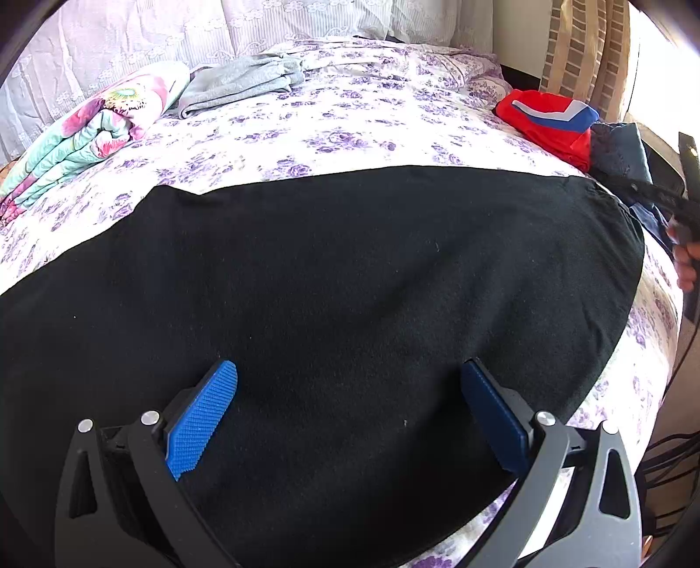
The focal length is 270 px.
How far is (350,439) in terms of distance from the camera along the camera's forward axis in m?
0.084

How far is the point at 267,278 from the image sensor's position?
12.3 centimetres

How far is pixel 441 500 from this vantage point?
7.3 cm

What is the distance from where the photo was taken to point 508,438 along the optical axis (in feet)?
0.205

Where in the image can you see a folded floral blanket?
[87,131]

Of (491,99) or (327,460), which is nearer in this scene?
(327,460)

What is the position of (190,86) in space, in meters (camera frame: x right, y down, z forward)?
(-0.345, -0.440, 0.389)

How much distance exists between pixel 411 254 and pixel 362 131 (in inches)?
8.22

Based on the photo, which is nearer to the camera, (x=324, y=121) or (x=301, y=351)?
(x=301, y=351)

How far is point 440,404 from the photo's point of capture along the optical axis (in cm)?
9.5

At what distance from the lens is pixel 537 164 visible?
0.285m

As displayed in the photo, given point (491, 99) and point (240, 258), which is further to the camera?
point (491, 99)

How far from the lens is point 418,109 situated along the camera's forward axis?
0.373 meters

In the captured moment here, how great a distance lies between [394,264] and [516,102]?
0.599 meters

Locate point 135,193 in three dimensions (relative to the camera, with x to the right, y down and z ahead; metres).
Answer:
(-0.194, -0.086, 0.178)

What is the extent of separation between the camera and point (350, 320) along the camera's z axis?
0.113 m

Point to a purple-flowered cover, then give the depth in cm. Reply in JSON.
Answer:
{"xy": [341, 131], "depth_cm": 27.0}

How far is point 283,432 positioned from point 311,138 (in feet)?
0.888

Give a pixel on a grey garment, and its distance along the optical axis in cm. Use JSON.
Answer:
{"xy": [244, 82], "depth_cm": 37.4}

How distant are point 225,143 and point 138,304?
0.745ft
